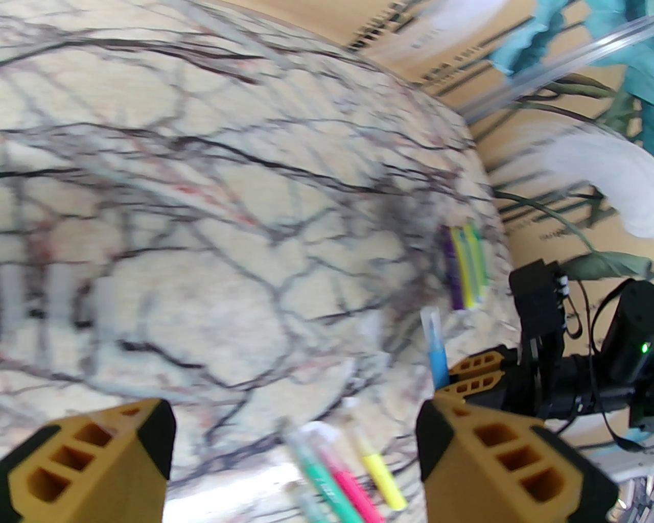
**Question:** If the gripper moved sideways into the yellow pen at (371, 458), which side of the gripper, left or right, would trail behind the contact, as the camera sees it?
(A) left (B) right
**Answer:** A

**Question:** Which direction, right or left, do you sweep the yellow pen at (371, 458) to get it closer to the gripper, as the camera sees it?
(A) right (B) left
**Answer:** B

